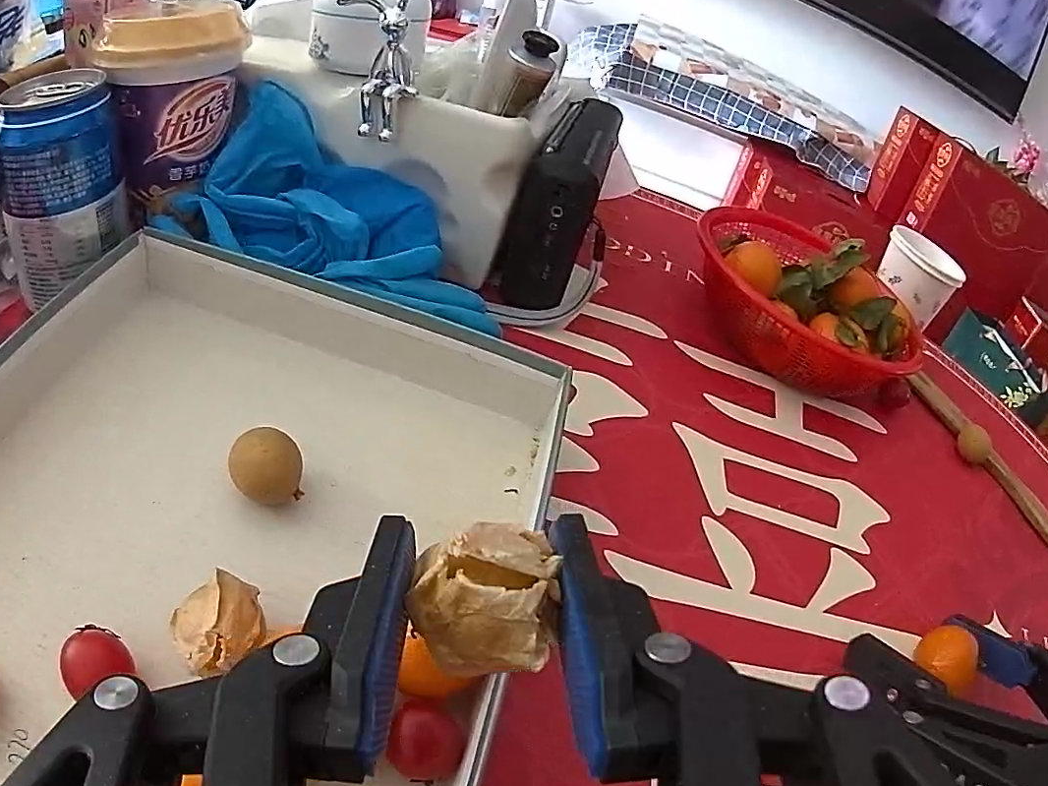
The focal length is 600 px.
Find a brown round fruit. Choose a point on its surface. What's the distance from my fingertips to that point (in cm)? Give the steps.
Where the fingertips would meet: pixel (477, 540), depth: about 13.1 cm
Brown round fruit: pixel (266, 459), depth: about 18.7 cm
Forward = object depth - fingertip depth = 18.7 - 13.1 = 5.6 cm
Right of the fingertips: about -6.9 cm
Down from the fingertips: about -1.0 cm
Straight-line distance = sqrt(forward^2 + right^2 + down^2) = sqrt(5.6^2 + (-6.9)^2 + (-1.0)^2) = 8.9 cm
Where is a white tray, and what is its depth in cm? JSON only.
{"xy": [64, 495], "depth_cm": 17.9}
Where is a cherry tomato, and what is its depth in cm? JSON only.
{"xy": [91, 655], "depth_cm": 12.6}
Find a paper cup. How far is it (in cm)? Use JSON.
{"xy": [916, 269], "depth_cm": 34.9}
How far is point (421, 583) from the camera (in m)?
0.100
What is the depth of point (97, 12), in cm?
22.5
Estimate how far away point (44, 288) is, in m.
0.226
